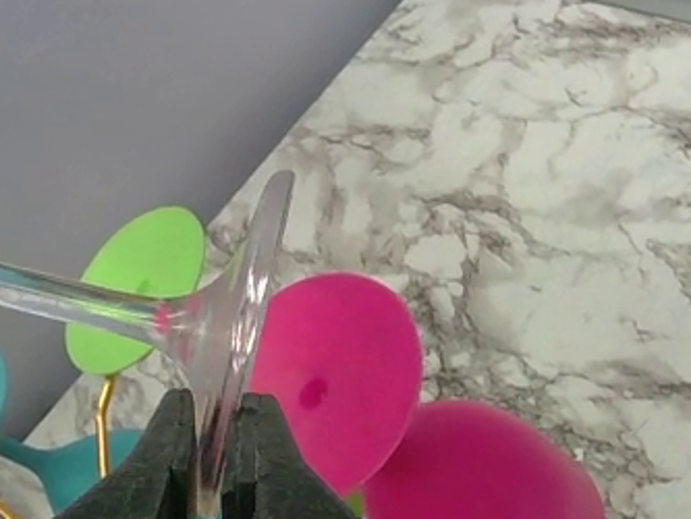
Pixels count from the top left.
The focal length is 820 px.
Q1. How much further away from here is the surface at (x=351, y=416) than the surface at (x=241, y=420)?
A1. The offset in depth of the surface at (x=351, y=416) relative to the surface at (x=241, y=420) is 4.1 inches.

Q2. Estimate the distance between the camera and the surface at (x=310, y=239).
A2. The distance from the camera to the surface at (x=310, y=239) is 29.3 inches.

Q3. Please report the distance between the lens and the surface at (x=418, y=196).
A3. The camera is separated from the surface at (x=418, y=196) by 27.6 inches.

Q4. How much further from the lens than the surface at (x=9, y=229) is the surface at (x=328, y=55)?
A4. Taking the surface at (x=9, y=229) as the reference, the surface at (x=328, y=55) is farther away by 4.9 inches.

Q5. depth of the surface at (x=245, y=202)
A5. The estimated depth of the surface at (x=245, y=202) from the camera is 32.7 inches.

